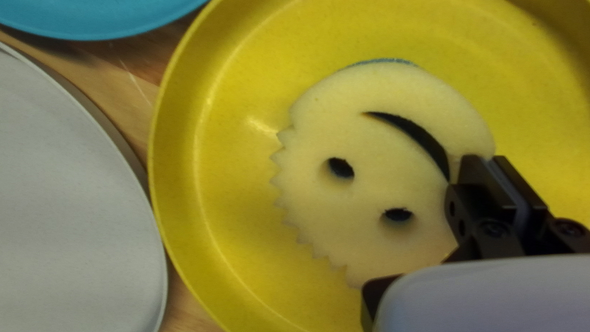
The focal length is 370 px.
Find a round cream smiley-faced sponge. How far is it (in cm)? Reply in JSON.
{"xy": [376, 192], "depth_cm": 16.5}
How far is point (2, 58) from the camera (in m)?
0.21
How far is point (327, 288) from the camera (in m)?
0.23
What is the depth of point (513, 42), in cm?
17.3
